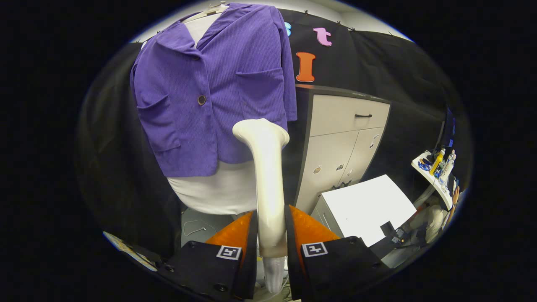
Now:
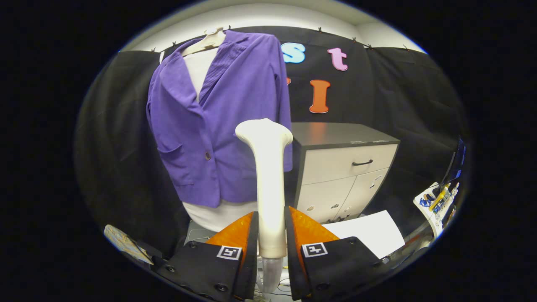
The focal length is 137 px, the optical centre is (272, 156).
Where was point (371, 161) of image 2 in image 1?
[370, 115]
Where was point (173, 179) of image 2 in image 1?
[154, 145]
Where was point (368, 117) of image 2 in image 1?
[353, 87]
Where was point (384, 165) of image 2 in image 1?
[380, 123]
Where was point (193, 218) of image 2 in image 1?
[183, 200]
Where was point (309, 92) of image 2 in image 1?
[295, 62]
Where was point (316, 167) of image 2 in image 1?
[323, 115]
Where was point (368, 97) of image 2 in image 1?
[352, 69]
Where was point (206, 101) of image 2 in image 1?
[206, 46]
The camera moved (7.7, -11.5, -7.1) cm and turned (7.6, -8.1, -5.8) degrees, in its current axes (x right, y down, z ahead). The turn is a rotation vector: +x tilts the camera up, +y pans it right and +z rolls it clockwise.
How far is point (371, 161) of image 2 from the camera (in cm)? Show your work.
Match in image 1: (370, 115)
Lens distortion: too large to triangulate
Estimated depth ≈ 49.1 cm
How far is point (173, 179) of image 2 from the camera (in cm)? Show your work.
Match in image 1: (154, 145)
Lens distortion: too large to triangulate
Estimated depth ≈ 38.5 cm
